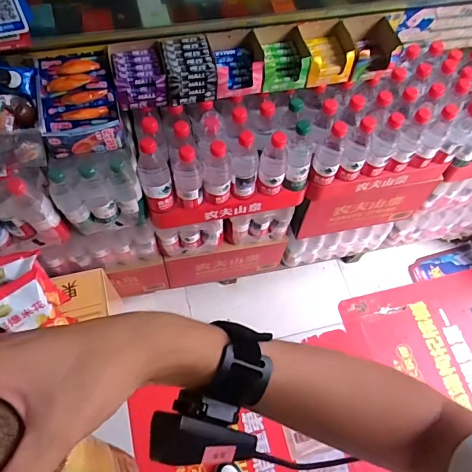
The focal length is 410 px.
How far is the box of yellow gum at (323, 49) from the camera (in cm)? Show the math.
Edges: (323, 20), (332, 84)
True size ≈ 14.7 cm
Size in the image = sqrt((332 - 323)^2 + (84 - 20)^2) = 65 px
Distance = focal length * true size / size in the image = 410 * 14.7 / 65 = 92.7 cm
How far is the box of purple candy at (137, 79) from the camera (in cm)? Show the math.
Edges: (133, 41), (143, 107)
True size ≈ 14.0 cm
Size in the image = sqrt((143 - 133)^2 + (107 - 41)^2) = 67 px
Distance = focal length * true size / size in the image = 410 * 14.0 / 67 = 85.7 cm
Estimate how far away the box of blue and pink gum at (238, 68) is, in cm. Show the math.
Edges: (233, 30), (243, 96)
True size ≈ 14.5 cm
Size in the image = sqrt((243 - 233)^2 + (96 - 30)^2) = 67 px
Distance = focal length * true size / size in the image = 410 * 14.5 / 67 = 88.7 cm
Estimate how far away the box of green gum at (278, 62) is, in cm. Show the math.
Edges: (281, 25), (289, 90)
True size ≈ 14.8 cm
Size in the image = sqrt((289 - 281)^2 + (90 - 25)^2) = 65 px
Distance = focal length * true size / size in the image = 410 * 14.8 / 65 = 93.4 cm
